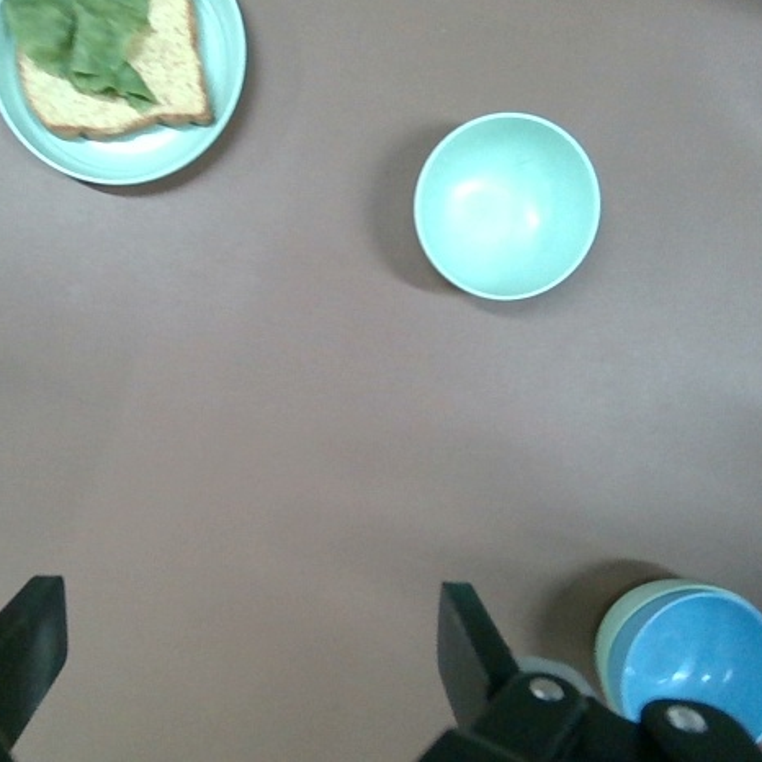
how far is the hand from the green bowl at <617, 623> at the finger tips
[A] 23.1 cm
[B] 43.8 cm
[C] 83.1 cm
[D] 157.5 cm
B
